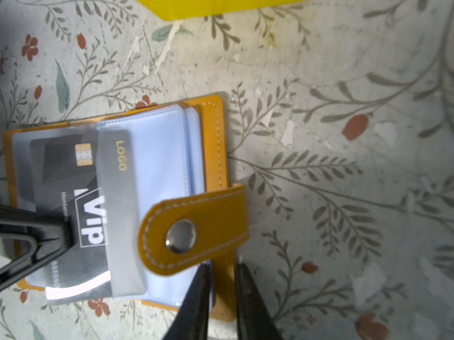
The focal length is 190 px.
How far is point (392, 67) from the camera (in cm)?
7.3
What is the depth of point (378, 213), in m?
0.077
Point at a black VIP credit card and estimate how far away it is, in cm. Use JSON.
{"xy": [66, 188], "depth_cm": 10.9}
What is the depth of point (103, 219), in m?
0.105
